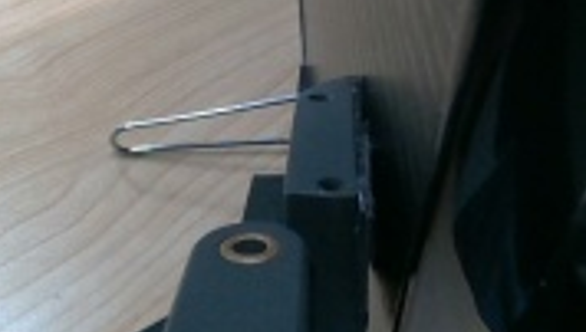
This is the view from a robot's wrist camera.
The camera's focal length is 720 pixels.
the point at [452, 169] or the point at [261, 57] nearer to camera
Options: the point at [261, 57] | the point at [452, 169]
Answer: the point at [452, 169]
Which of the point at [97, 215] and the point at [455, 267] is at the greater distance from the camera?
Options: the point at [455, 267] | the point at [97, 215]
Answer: the point at [97, 215]
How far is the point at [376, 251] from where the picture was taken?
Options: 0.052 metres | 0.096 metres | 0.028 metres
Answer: 0.096 metres
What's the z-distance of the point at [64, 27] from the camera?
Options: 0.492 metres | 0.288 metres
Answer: 0.288 metres
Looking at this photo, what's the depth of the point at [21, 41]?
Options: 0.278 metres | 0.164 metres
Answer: 0.278 metres
